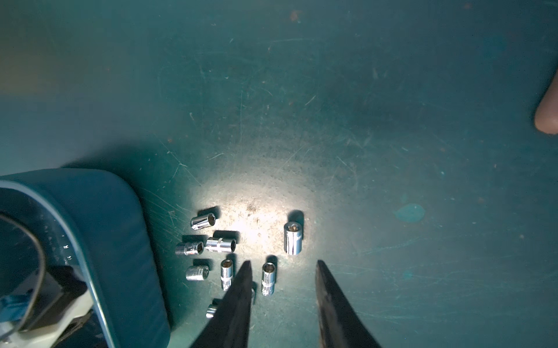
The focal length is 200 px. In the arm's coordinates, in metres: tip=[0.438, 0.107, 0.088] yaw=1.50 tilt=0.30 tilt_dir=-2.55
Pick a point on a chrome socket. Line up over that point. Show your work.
Chrome socket: at (293, 228)
Where the gripper would land: (296, 209)
Error right in the picture ≈ -0.001 m
Error up in the picture ≈ -0.014 m
Picture right, in the arm's axes = (cos(yaw), sin(yaw)) = (cos(1.50), sin(1.50)) = (0.071, 0.997)
Picture up, in the arm's axes = (-sin(yaw), cos(yaw)) = (-0.997, 0.071)
Move = error right * picture right + error up * picture up = -0.001 * (0.071, 0.997) + (-0.014) * (-0.997, 0.071) = (0.014, -0.002) m
New position = tip + move = (0.438, 0.107) + (0.014, -0.002) = (0.452, 0.105) m
Length of the move = sqrt(0.014^2 + (-0.002)^2) = 0.014 m
Lined up before the move (within 0.02 m)? 0.014 < 0.02, so yes
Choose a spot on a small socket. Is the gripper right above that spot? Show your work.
Small socket: at (202, 221)
Where the gripper would land: (296, 209)
Error right in the picture ≈ -0.085 m
Error up in the picture ≈ -0.015 m
Picture right, in the arm's axes = (cos(yaw), sin(yaw)) = (cos(1.50), sin(1.50)) = (0.071, 0.997)
Picture up, in the arm's axes = (-sin(yaw), cos(yaw)) = (-0.997, 0.071)
Move = error right * picture right + error up * picture up = -0.085 * (0.071, 0.997) + (-0.015) * (-0.997, 0.071) = (0.009, -0.086) m
New position = tip + move = (0.438, 0.107) + (0.009, -0.086) = (0.447, 0.021) m
Length of the move = sqrt(0.009^2 + (-0.086)^2) = 0.086 m
Lined up (within 0.02 m)? 0.086 >= 0.02, so no
